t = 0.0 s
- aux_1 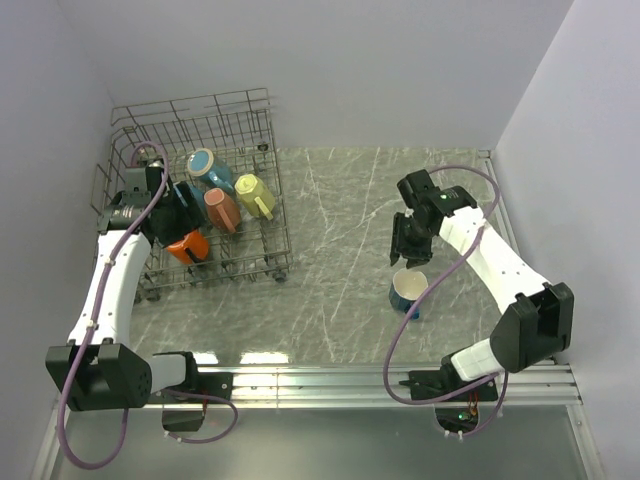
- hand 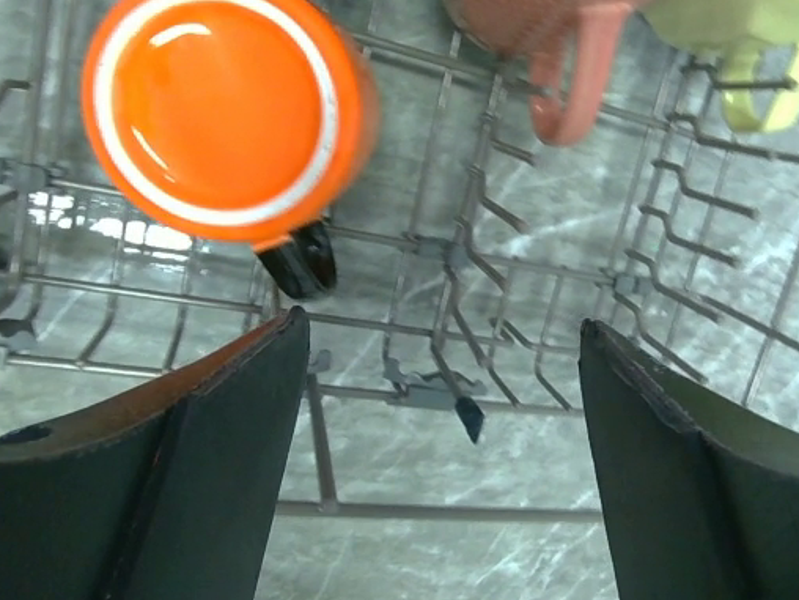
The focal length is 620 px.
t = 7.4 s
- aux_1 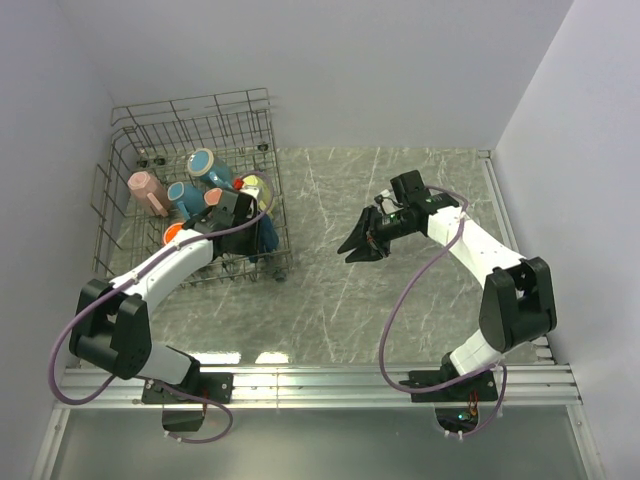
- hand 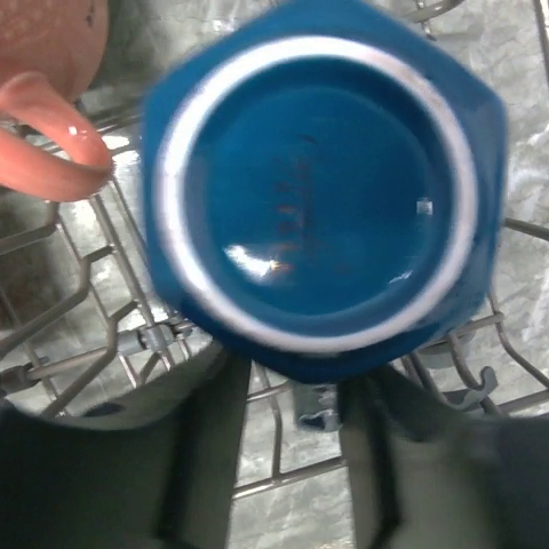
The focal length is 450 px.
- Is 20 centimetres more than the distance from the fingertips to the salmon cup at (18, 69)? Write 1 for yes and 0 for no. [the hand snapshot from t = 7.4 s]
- 1
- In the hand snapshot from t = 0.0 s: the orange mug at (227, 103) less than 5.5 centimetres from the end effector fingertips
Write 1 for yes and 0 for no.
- 0
